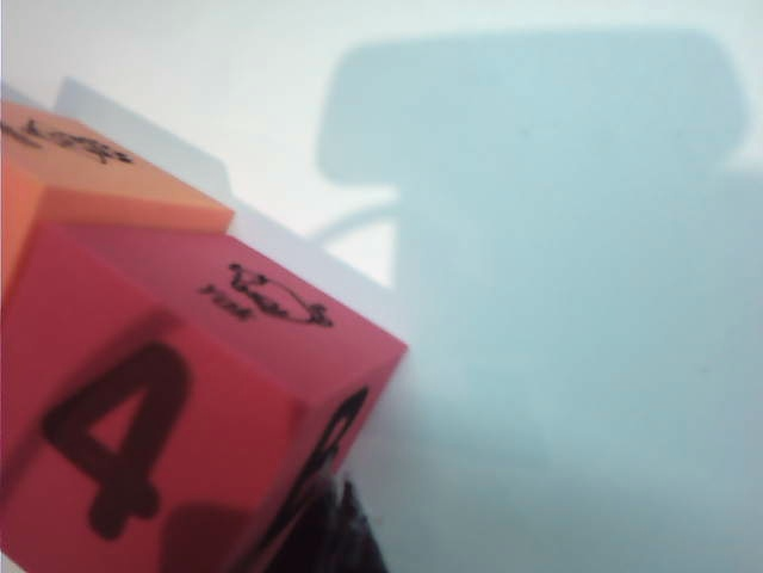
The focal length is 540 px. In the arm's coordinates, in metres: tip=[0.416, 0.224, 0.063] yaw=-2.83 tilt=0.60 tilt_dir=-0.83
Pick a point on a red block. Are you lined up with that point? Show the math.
Red block: at (186, 384)
Where the gripper would land if lowered vertically: (381, 451)
Gap right in the image ≈ -0.012 m
Gap up in the image ≈ 0.024 m
Image right, in the arm's axes = (cos(yaw), sin(yaw)) = (cos(-2.83), sin(-2.83)) = (-0.952, -0.307)
Image up, in the arm's axes = (-sin(yaw), cos(yaw)) = (0.307, -0.952)
Move = gap right × image right + gap up × image up = -0.012 × (-0.952, -0.307) + 0.024 × (0.307, -0.952) = (0.019, -0.019) m
Goal = tip + move = (0.416, 0.224) + (0.019, -0.019) = (0.435, 0.205) m
Distance to move = √(0.019² + (-0.019)²) = 0.027 m
Lined up (within 0.02 m)? 0.027 ≥ 0.02, so no
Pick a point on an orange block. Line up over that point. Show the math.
Orange block: at (67, 173)
Where the gripper would land if lowered vertically: (381, 451)
Gap right in the image ≈ -0.039 m
Gap up in the image ≈ 0.055 m
Image right, in the arm's axes = (cos(yaw), sin(yaw)) = (cos(-2.83), sin(-2.83)) = (-0.952, -0.307)
Image up, in the arm's axes = (-sin(yaw), cos(yaw)) = (0.307, -0.952)
Move = gap right × image right + gap up × image up = -0.039 × (-0.952, -0.307) + 0.055 × (0.307, -0.952) = (0.054, -0.040) m
Goal = tip + move = (0.416, 0.224) + (0.054, -0.040) = (0.470, 0.184) m
Distance to move = √(0.054² + (-0.040)²) = 0.067 m
Lined up to begin with (within 0.02 m)? 0.067 ≥ 0.02, so no
